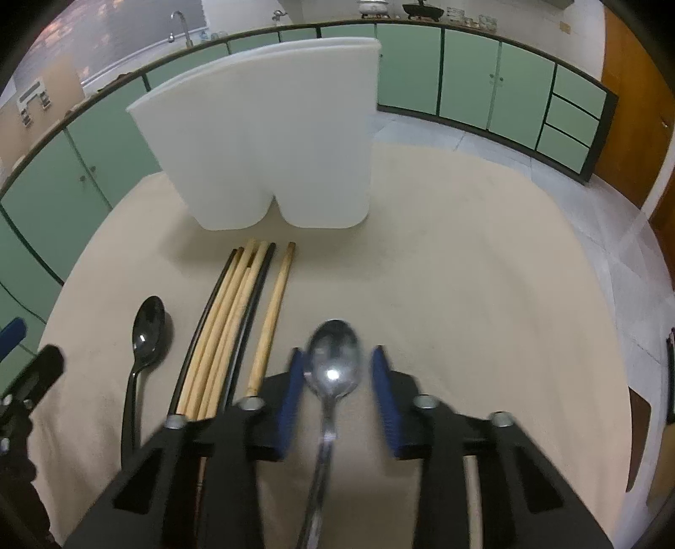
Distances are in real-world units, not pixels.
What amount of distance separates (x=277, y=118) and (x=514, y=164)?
163.7cm

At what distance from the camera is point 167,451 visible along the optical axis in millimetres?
52

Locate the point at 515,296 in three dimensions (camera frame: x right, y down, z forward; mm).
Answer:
(113, 5, 137)

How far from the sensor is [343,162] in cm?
12.9

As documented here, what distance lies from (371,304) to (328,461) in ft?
0.28

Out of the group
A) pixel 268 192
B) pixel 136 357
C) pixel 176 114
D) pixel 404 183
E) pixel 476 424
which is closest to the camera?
pixel 476 424

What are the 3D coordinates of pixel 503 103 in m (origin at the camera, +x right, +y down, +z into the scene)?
(1.055, -1.171, 1.070)

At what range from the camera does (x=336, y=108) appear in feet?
0.33

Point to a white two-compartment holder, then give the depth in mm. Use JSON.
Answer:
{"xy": [270, 139], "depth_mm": 118}

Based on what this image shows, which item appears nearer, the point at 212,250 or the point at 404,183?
the point at 212,250

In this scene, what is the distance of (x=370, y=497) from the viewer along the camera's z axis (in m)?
0.09

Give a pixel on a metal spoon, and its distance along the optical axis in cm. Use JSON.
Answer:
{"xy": [333, 367], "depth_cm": 11.8}

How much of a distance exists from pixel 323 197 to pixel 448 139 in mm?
1613

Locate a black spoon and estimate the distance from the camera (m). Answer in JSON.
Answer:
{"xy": [145, 338], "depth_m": 0.129}

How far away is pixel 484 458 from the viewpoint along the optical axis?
6.0cm

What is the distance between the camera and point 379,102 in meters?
1.60

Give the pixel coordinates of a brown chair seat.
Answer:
[636, 439]

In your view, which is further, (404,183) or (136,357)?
(404,183)

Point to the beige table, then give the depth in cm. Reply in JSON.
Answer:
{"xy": [464, 275], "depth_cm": 14.9}

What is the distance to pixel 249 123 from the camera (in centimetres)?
11.0

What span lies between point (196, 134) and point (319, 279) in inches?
4.48

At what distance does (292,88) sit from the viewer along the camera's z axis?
0.09 metres
